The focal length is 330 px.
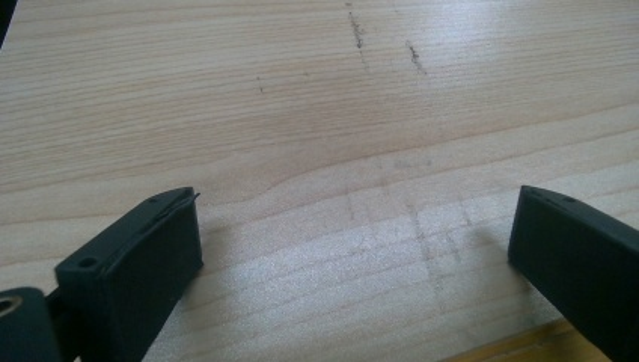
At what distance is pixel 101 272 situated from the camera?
54mm

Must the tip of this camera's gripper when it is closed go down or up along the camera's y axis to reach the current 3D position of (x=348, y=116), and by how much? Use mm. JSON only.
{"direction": "up", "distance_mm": 32}

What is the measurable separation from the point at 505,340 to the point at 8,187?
0.539 ft

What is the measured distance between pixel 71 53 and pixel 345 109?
11.9 centimetres

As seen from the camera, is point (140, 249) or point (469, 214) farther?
point (469, 214)

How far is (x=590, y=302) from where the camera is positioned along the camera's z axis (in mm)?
67

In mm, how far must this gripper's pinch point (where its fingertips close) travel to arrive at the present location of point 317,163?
17

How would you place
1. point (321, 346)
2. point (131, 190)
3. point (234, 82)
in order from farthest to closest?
point (234, 82), point (131, 190), point (321, 346)

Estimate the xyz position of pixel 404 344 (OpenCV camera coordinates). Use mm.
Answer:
(23, 45, 89)

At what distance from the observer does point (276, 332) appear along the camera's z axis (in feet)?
0.298

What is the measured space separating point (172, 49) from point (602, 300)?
0.161 metres

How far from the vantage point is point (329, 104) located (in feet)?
0.411

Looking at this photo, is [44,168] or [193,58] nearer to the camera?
[44,168]

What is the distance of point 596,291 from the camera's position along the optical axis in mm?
65

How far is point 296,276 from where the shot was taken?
97 millimetres

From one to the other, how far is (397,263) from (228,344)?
53mm

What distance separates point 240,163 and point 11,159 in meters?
0.082

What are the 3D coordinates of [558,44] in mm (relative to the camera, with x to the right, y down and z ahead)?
(102, -58, 139)

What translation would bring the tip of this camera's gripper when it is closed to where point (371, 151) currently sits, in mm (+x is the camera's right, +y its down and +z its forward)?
(9, -18, 3)

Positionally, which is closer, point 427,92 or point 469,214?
point 469,214

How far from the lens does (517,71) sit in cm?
13.2

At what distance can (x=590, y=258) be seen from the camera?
66 millimetres

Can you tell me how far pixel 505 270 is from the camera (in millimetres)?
98

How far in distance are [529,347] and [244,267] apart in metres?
0.083

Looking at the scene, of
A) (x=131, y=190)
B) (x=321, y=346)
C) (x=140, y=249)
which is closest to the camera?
(x=140, y=249)

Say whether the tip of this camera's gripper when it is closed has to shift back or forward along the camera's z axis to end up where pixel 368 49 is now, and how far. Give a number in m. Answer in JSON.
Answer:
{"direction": "forward", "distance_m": 0.024}

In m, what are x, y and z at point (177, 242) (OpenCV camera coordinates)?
(-0.032, 0.014, 0.074)
